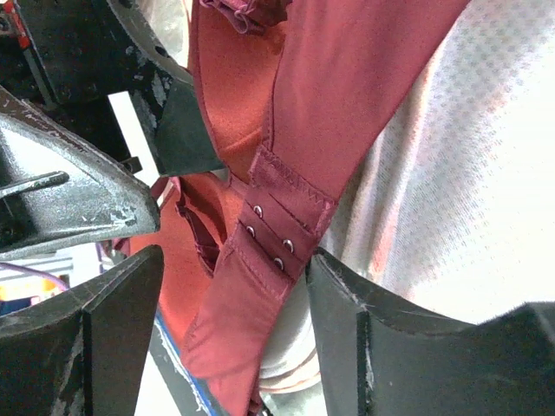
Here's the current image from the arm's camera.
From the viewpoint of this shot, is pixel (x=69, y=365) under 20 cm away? Yes
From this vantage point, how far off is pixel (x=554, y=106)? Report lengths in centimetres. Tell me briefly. Relative to the camera, pixel (x=554, y=106) sits at a depth of 11.0 cm.
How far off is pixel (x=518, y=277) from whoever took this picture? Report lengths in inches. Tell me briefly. Looking through the camera, pixel (x=518, y=277) is about 4.7 in away.
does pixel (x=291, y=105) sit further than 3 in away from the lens Yes
